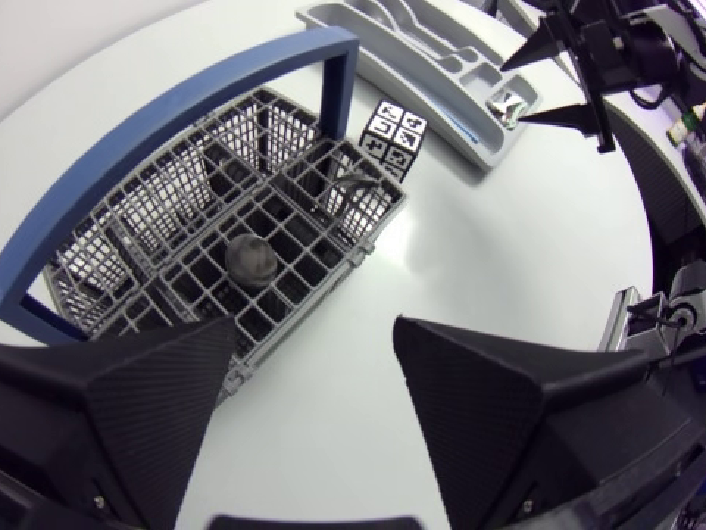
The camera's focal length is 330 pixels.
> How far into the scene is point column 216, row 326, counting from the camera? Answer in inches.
3.5 inches
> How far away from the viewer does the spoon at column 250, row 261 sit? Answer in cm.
16.6 centimeters
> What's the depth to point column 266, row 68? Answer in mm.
110 millimeters
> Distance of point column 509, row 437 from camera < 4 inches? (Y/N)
Y
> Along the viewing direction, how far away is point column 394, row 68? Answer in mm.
441 millimeters
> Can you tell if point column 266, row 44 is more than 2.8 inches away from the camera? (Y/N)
Y
